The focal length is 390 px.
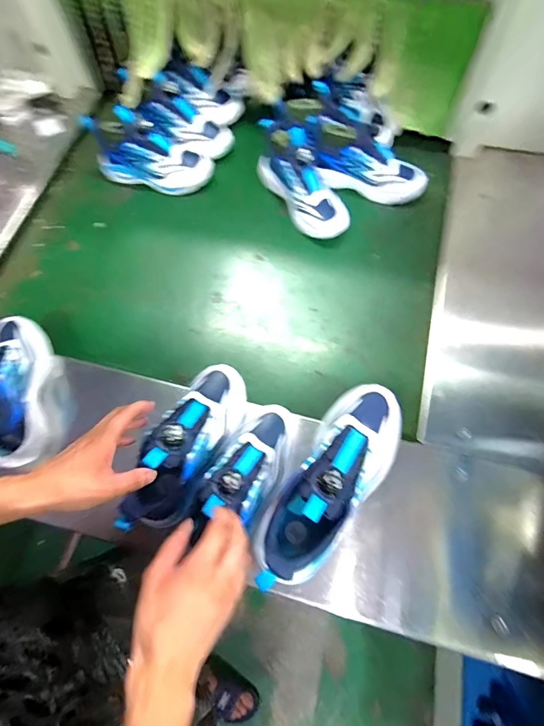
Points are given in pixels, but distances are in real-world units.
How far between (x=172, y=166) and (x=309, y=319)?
0.418 m

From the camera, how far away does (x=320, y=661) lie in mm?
1062

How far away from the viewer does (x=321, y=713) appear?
102.1 cm

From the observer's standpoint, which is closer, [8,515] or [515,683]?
[8,515]

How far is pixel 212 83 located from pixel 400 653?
1424 mm

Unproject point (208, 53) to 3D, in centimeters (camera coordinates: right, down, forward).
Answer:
(-12.3, -59.7, 75.7)

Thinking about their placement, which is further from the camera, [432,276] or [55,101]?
[55,101]

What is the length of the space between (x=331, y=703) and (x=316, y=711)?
43 millimetres

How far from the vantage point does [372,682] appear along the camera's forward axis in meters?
1.028

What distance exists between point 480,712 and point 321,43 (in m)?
1.360

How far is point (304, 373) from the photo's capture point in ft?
2.114

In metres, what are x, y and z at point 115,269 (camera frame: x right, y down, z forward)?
(-0.299, -0.177, 0.748)

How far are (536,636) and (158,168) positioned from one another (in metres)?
0.985

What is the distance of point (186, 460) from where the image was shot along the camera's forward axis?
47.4 centimetres

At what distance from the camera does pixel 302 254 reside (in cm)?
73.8

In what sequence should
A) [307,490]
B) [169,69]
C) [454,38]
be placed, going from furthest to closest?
[169,69] > [454,38] > [307,490]

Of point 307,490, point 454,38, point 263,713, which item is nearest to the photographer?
point 307,490

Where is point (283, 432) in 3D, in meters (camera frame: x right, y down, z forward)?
(0.016, 0.096, 0.536)

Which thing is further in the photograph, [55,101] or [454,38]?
[55,101]

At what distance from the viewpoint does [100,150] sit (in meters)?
0.800

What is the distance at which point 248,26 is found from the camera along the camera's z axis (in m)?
0.722

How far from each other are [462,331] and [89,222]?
0.741m

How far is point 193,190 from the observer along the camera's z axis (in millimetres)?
804
